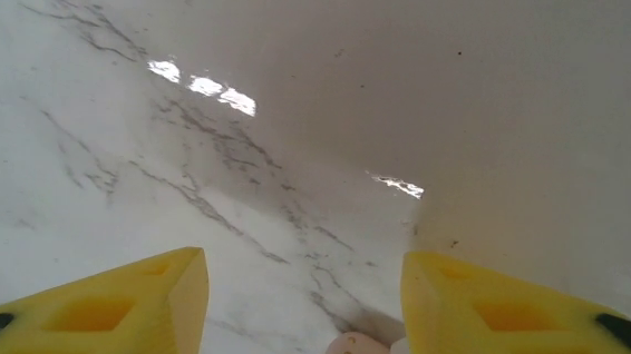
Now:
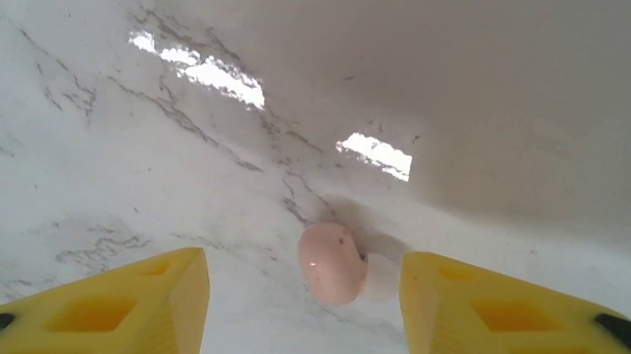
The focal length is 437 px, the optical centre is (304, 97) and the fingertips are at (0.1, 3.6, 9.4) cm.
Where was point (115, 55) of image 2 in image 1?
[138, 141]
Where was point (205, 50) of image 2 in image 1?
[230, 143]
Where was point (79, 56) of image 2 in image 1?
[102, 139]
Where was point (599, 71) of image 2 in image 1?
out of view
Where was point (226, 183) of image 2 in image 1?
[250, 272]
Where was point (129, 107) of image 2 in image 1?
[151, 191]
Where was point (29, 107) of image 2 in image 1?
[51, 184]
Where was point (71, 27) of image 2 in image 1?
[95, 112]
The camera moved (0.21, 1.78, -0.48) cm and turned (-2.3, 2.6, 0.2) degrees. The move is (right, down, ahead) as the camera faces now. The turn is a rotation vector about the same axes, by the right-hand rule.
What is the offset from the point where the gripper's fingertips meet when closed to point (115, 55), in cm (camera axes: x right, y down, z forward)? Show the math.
Match in image 1: (138, 141)
Lens distortion: small
With the camera's turn undone = (138, 141) rotated by (2.3, -2.6, -0.2) degrees = (116, 125)
Shift in y = 125 - 55 = 70 px
Pixels from centre = 125 - 97 = 28 px
Depth = (focal length * move down - pixels from centre * move ahead) / shift = (437 * 1.78 - 28 * (-0.48)) / 70 = (777.86 - (-13.44)) / 70 = 791.3 / 70 = 11.3 cm
Right of the camera = (x - centre x) * depth / focal length = (115 - 304) * 11.3 / 437 = -4.9 cm
Down from the camera = (y - centre y) * depth / focal length = (55 - 97) * 11.3 / 437 = -1.1 cm
From the fingertips = (right, down, depth) - fingertips = (-4.9, -1.1, 11.3) - (0.1, 3.6, 9.4) = (-5.0, -4.7, 1.9) cm
Between the fingers? no
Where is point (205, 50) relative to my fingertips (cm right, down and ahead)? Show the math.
Match in image 1: (230, 143)
Lens distortion: small
With the camera's turn undone = (230, 143) rotated by (2.3, -2.6, -0.2) degrees = (210, 126)
Shift in y = 126 - 50 = 76 px
Pixels from centre = 126 - 97 = 29 px
Depth = (focal length * move down - pixels from centre * move ahead) / shift = (437 * 1.78 - 29 * (-0.48)) / 76 = (777.86 - (-13.92)) / 76 = 791.78 / 76 = 10.4 cm
Right of the camera = (x - centre x) * depth / focal length = (205 - 304) * 10.4 / 437 = -2.4 cm
Down from the camera = (y - centre y) * depth / focal length = (50 - 97) * 10.4 / 437 = -1.1 cm
From the fingertips = (right, down, depth) - fingertips = (-2.4, -1.1, 10.4) - (0.1, 3.6, 9.4) = (-2.5, -4.7, 1.0) cm
Between the fingers? no
